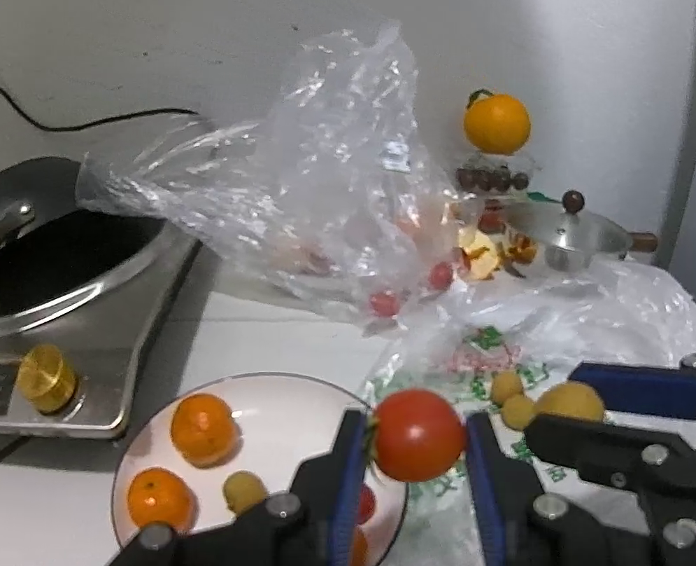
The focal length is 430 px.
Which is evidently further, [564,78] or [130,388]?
[564,78]

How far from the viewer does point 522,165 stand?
571 mm

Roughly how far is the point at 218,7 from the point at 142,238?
38.8 cm

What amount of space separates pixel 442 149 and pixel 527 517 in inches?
26.73

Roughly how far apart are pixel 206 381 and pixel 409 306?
19.8cm

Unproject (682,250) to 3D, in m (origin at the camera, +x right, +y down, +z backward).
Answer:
(0.582, -0.071, -0.586)

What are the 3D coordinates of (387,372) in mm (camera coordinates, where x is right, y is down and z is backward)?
(28, 65, -305)

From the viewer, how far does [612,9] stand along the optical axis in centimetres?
57.7

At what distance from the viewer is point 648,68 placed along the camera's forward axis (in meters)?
0.64

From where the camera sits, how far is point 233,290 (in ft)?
1.56

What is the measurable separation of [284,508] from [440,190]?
0.40 meters

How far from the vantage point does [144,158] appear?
17.24 inches

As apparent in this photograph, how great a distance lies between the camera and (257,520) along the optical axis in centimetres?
7.1

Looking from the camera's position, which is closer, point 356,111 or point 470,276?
point 356,111

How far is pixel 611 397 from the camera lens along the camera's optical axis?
129 mm

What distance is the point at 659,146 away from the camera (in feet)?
2.40

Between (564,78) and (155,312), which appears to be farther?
(564,78)

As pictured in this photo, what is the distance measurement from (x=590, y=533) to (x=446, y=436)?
0.05 metres

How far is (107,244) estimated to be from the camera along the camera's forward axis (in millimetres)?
355

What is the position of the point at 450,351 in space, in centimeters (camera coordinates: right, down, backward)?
(7.9, 5.3, -32.3)

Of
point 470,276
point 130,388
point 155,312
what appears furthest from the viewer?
point 470,276

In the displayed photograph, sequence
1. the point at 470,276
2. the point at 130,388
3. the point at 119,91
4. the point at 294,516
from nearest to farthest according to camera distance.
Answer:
the point at 294,516 < the point at 130,388 < the point at 470,276 < the point at 119,91

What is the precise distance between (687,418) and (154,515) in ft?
0.83
